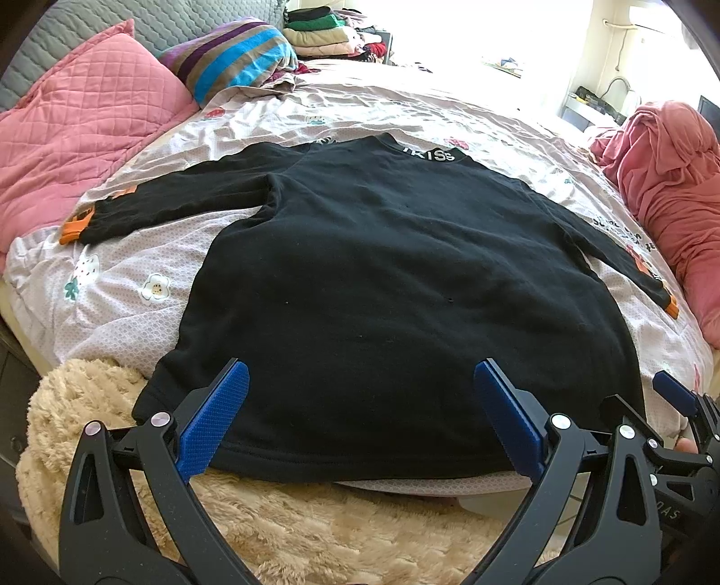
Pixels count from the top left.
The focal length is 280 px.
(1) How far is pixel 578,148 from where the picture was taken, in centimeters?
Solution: 76.1
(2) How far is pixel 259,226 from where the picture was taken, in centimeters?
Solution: 21.2
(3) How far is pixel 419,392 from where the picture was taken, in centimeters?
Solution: 16.3
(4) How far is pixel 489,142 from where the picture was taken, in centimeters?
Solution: 54.0
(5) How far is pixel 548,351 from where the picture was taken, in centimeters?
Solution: 18.7
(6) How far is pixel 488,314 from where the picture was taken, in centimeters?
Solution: 20.6
